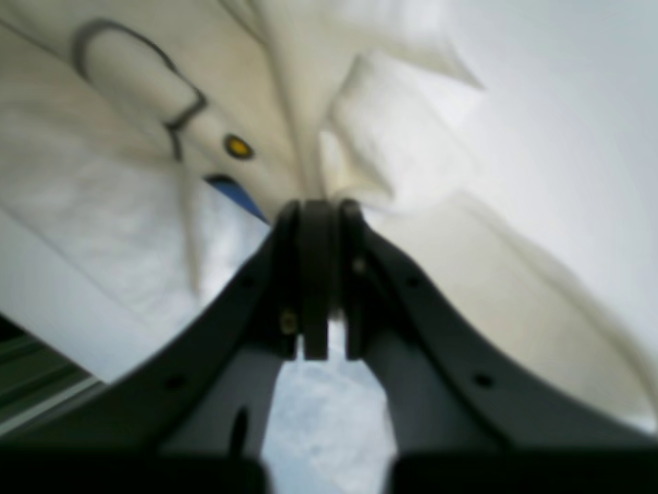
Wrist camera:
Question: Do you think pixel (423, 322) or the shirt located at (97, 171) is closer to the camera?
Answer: Pixel (423, 322)

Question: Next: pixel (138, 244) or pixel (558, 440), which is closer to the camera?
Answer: Pixel (558, 440)

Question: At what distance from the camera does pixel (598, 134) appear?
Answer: About 15.1 cm

